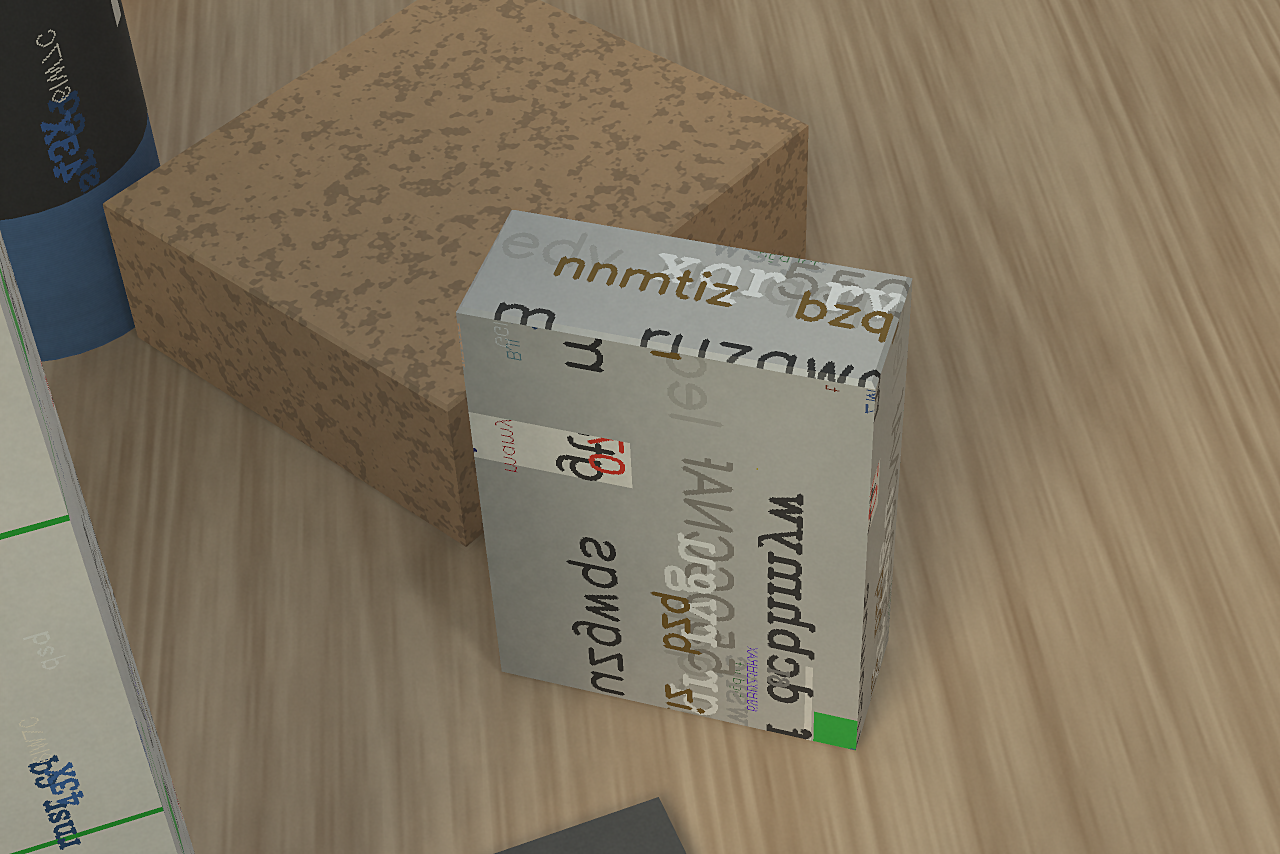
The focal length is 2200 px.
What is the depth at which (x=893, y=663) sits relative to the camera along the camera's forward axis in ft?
1.36

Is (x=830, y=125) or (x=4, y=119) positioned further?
(x=830, y=125)

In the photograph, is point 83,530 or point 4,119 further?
point 4,119

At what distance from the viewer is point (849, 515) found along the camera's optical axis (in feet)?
1.17

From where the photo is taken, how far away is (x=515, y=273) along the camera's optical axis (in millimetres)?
357

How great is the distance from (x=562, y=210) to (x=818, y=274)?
10.9cm

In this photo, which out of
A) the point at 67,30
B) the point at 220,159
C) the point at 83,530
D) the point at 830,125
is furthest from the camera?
the point at 830,125

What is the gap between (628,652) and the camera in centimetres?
40.0

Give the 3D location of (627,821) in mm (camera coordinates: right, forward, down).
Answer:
(-2, 389, 70)

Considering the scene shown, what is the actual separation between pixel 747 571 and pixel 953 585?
0.07m

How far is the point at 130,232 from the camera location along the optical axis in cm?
45.9

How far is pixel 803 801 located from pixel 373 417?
11.4 centimetres

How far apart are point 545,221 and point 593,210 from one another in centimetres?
8.6

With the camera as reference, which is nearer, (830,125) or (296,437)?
(296,437)

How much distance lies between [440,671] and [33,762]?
16.2cm

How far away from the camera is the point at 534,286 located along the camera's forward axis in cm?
35.4

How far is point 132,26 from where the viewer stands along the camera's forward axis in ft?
1.88

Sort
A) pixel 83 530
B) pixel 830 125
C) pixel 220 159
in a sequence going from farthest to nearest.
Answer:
pixel 830 125 > pixel 220 159 > pixel 83 530

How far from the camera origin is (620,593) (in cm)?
38.9

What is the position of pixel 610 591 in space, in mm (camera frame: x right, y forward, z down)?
(-5, 389, 29)

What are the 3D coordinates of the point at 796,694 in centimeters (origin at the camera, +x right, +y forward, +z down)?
(2.8, 39.4, 4.8)

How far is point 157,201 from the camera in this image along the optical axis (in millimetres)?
459
